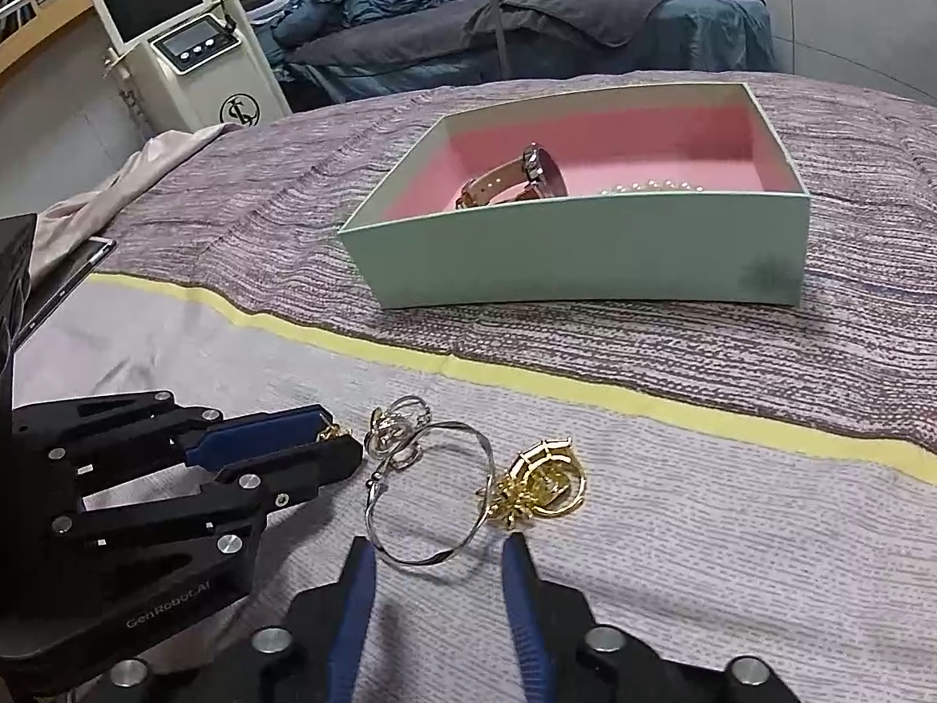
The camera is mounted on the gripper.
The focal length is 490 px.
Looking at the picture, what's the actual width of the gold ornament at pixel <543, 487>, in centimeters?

2.8 cm.

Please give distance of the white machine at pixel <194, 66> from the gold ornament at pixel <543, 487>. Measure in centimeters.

151.8 cm.

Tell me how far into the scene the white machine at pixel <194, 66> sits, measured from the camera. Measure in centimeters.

99.2 cm.

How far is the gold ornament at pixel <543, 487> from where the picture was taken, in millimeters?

143 mm.

